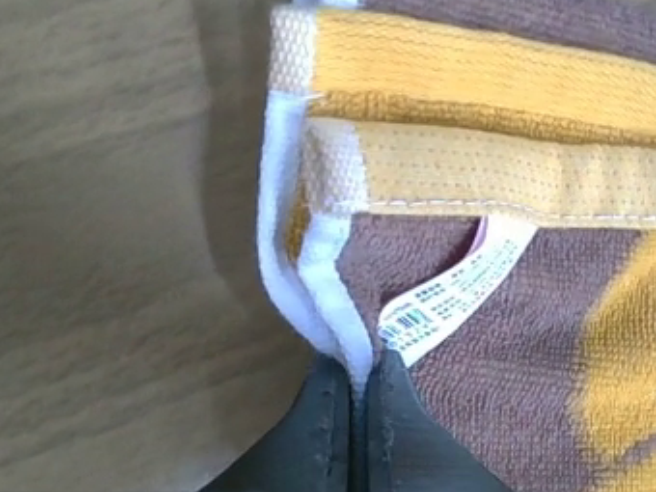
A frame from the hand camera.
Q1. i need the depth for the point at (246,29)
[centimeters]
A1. 14 cm

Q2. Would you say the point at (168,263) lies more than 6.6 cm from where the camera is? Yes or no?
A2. yes

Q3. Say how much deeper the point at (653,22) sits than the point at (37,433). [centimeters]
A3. 2 cm

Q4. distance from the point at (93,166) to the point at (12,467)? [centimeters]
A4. 6 cm

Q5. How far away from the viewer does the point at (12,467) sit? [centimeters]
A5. 14 cm

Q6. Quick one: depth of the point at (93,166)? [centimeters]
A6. 14 cm

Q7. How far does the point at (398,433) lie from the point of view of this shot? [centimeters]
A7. 10 cm

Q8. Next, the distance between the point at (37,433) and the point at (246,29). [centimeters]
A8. 8 cm

